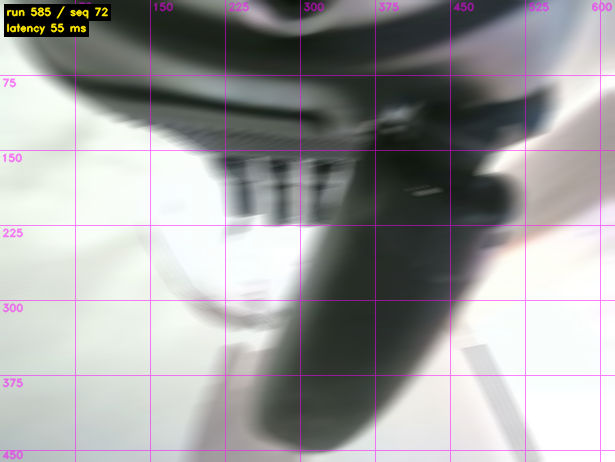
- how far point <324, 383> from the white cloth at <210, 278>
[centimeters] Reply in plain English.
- In the real scene, point <324, 383> and the white cloth at <210, 278> are separated by 27.3 cm, point to point.
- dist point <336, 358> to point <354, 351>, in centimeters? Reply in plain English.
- Straight-line distance, point <336, 358> to point <354, 351>: 0.5 cm.
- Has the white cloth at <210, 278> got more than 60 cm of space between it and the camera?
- No.
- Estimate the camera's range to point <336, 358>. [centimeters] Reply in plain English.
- Measured from the camera, point <336, 358> is 6.5 cm away.
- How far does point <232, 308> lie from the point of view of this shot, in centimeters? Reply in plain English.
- The range from the camera to point <232, 308> is 31.8 cm.
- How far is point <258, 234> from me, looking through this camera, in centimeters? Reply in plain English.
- The distance between the lens and point <258, 234> is 35.3 cm.
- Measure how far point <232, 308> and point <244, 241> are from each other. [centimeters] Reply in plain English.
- The actual distance between point <232, 308> and point <244, 241> is close to 7.7 cm.
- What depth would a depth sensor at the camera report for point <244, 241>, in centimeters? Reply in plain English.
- Measured from the camera, point <244, 241> is 34.0 cm away.
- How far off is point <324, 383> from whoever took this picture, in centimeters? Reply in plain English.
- The scene depth at point <324, 383> is 6.8 cm.
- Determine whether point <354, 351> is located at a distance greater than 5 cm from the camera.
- Yes.
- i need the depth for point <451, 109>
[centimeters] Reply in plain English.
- From the viewpoint of this photo, point <451, 109> is 5.4 cm away.
